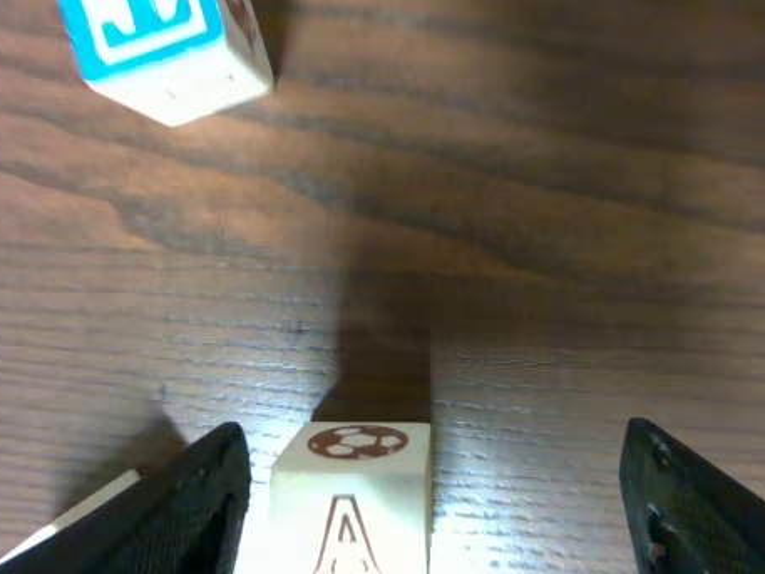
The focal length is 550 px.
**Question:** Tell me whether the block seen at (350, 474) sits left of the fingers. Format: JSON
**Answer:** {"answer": true}

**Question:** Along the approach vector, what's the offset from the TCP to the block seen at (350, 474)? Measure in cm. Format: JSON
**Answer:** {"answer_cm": 0.6}

